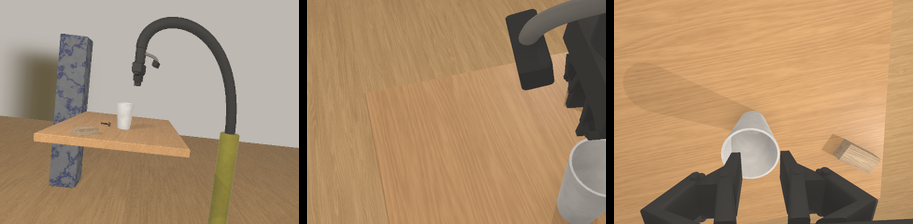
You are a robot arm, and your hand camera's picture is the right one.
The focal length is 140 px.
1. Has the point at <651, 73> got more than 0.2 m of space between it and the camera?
yes
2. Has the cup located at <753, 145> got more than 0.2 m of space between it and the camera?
yes
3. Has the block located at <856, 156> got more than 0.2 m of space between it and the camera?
yes
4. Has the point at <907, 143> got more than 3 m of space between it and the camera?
no
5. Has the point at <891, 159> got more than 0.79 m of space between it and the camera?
yes
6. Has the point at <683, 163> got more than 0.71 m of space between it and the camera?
no
